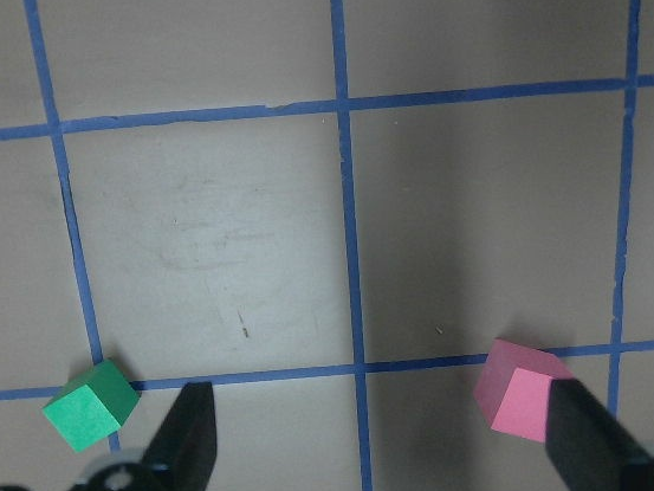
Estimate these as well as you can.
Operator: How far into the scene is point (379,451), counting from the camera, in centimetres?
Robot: 53.0 centimetres
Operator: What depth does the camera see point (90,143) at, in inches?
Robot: 18.3 inches
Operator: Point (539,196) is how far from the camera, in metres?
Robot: 0.472 metres
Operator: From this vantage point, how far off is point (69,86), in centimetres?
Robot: 45.5 centimetres
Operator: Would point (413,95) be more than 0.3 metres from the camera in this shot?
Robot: Yes
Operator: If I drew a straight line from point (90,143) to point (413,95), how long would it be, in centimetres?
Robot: 27.0 centimetres
